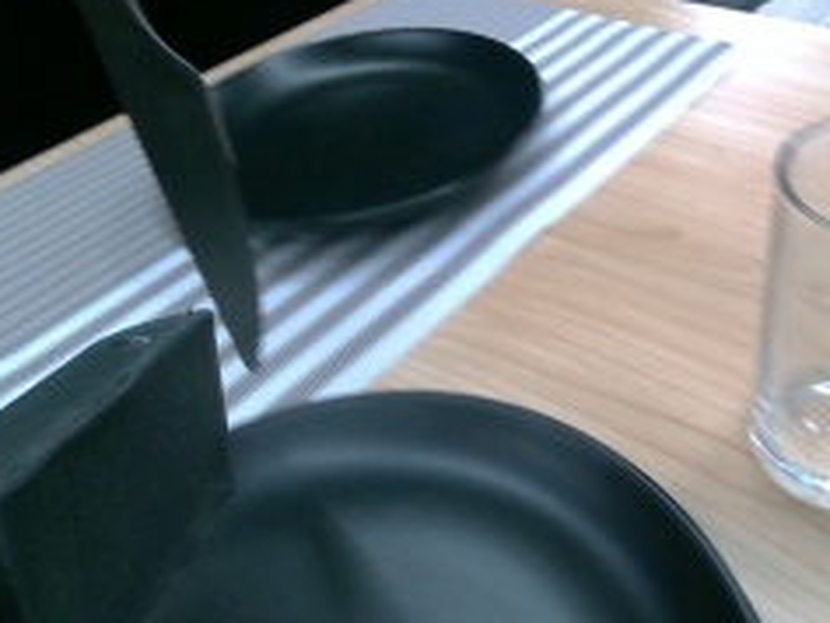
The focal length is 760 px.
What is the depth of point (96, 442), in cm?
6.3
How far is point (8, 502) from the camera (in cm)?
5.4
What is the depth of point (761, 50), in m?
0.488
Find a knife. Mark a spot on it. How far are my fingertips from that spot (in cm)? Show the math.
Where the fingertips would meet: pixel (593, 331), depth ≈ 11.2 cm
Knife: pixel (173, 110), depth ≈ 18.0 cm
Forward = object depth − fingertip depth = 18.0 − 11.2 = 6.8 cm
Right of the fingertips ≈ -9.4 cm
Down from the fingertips ≈ -4.8 cm
Distance = √(forward² + right² + down²) = √(6.8² + (-9.4)² + (-4.8)²) = 12.6 cm
